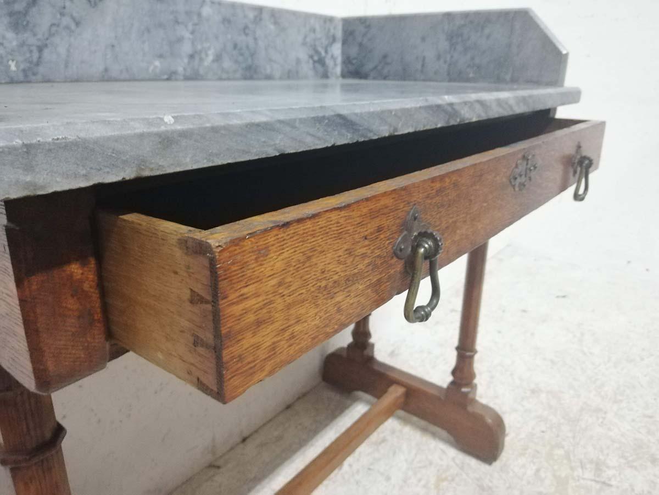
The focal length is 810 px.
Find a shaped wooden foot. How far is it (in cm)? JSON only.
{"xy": [424, 393], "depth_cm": 164.1}
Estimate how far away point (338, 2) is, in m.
1.73
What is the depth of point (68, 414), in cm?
126.1
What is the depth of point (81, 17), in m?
1.07
